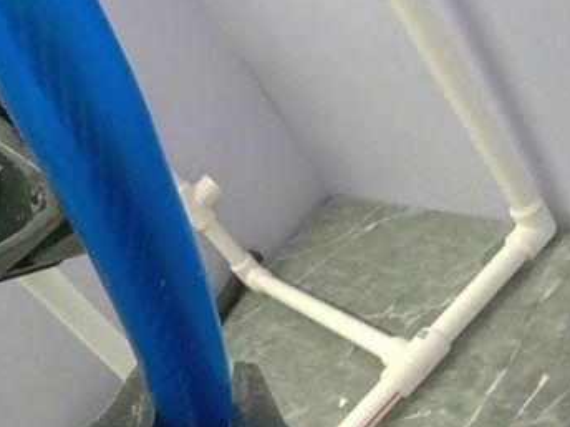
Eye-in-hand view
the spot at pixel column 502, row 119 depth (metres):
0.712
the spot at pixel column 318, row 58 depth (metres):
0.879
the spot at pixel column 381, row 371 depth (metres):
0.738
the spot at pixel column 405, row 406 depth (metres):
0.684
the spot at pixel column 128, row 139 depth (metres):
0.086
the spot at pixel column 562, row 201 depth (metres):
0.732
